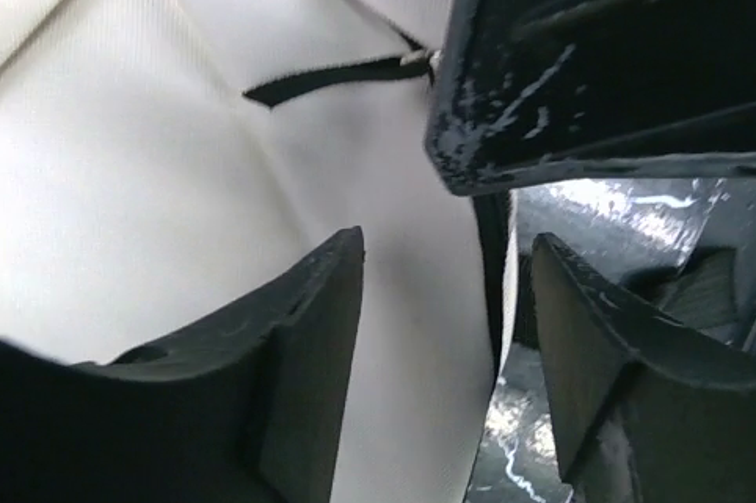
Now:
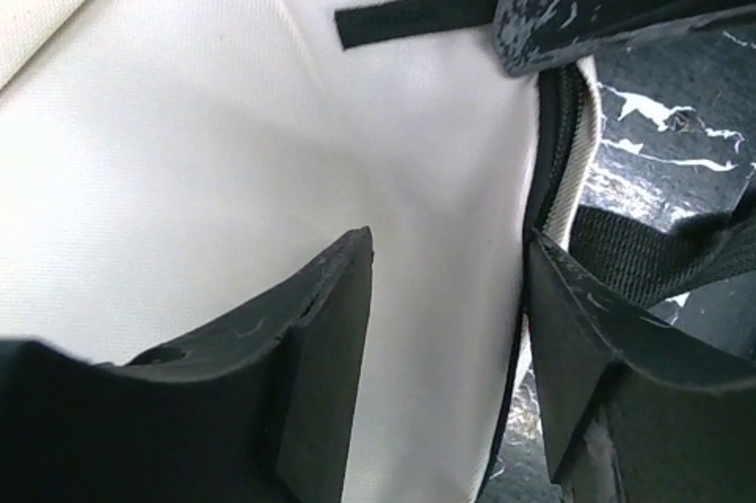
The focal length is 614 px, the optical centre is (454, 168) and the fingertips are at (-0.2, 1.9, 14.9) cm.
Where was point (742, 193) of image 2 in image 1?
[697, 237]
